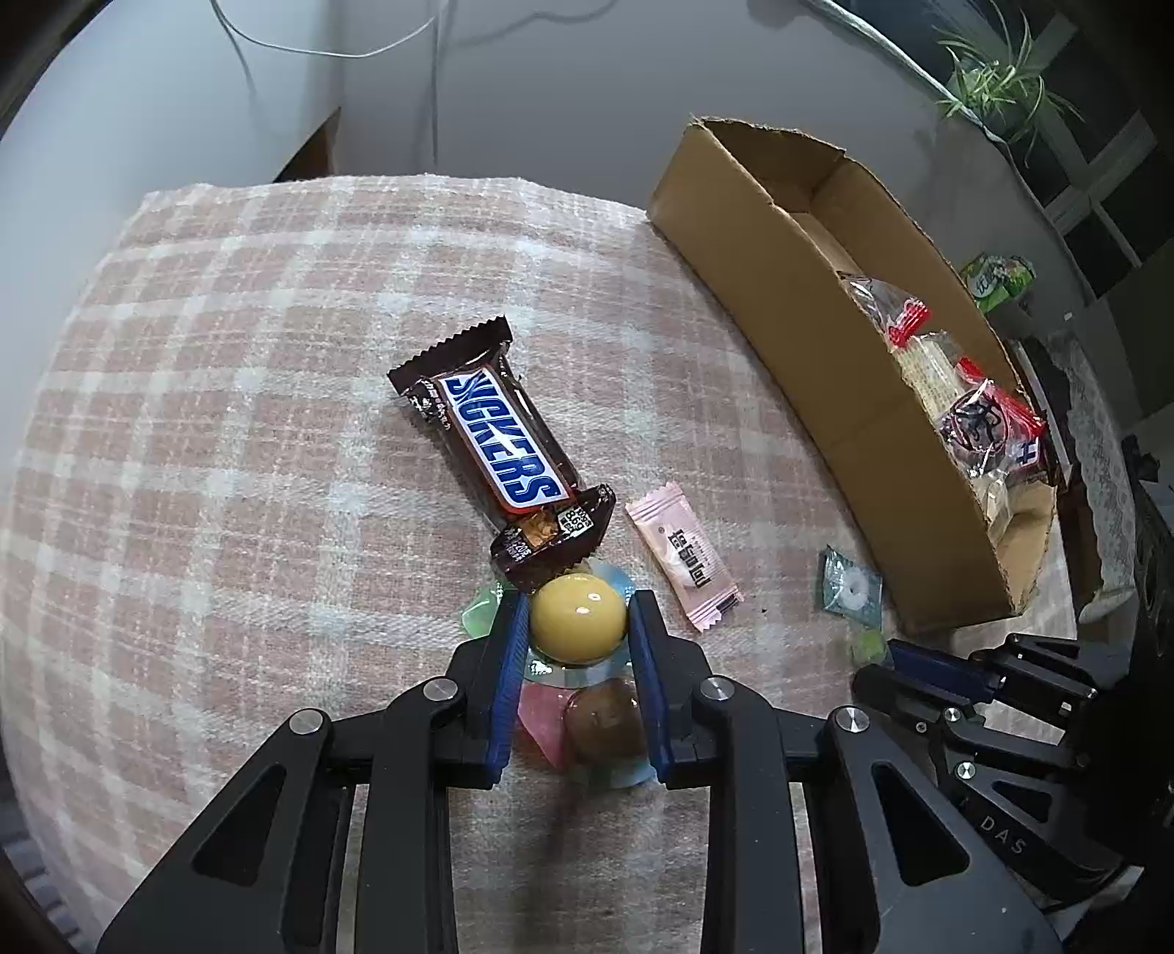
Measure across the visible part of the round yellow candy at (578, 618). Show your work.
True size ≈ 2.6 cm
Edge pixels: (578, 570), (578, 665)
Size in the image = 665 - 570 = 95 px
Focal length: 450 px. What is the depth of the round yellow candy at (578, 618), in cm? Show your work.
Depth = focal length · true size / size in the image = 450 · 2.6 / 95 = 12.3 cm
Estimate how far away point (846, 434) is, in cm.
15.8
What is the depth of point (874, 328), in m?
0.12
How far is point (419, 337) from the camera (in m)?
0.15
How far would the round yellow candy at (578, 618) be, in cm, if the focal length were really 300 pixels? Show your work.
Depth = focal length · true size / size in the image = 300 · 2.6 / 95 = 8.2 cm
